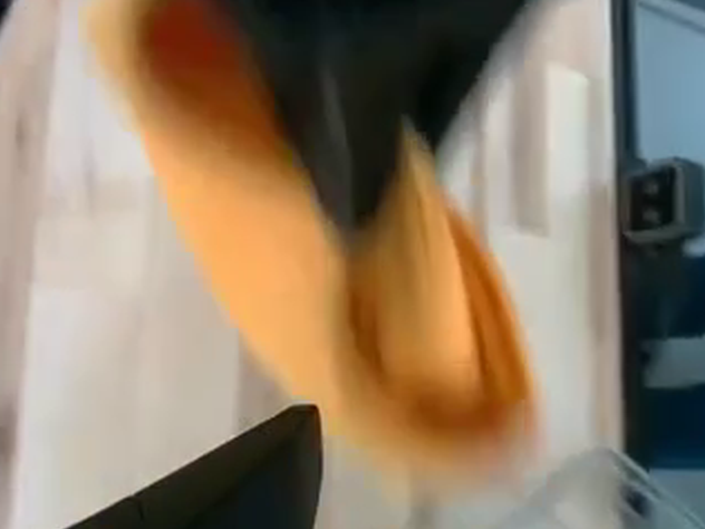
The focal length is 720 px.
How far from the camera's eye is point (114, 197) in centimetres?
34.1

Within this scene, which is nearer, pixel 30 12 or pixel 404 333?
pixel 404 333

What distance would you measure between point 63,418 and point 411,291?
9.35 inches

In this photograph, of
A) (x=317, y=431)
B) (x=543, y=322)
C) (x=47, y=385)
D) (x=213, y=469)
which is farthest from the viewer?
(x=543, y=322)

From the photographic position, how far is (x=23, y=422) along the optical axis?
311 millimetres

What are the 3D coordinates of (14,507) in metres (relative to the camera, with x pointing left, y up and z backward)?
(0.133, -0.098, -0.304)

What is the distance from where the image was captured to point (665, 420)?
1.428ft

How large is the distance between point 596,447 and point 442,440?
12.67 inches

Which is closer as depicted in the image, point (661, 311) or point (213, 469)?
point (213, 469)

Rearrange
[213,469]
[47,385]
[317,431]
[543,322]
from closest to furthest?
[213,469] → [317,431] → [47,385] → [543,322]

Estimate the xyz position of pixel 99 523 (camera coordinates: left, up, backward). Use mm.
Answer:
(23, -24, -70)

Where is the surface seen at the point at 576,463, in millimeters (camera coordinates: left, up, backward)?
(-132, -117, -405)

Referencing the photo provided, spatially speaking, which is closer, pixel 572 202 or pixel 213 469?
pixel 213 469

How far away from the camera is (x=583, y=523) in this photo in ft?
1.310

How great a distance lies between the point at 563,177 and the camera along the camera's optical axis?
1.441 ft

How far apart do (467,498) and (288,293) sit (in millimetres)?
278

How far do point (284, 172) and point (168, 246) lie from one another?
0.736 feet

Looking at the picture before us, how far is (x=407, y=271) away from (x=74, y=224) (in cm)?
24.3

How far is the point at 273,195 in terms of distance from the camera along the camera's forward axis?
134 millimetres

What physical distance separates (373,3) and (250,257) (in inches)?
2.57

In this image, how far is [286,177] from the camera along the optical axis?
132 millimetres

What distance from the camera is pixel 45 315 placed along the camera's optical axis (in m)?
0.322

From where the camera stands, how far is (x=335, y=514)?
349 millimetres
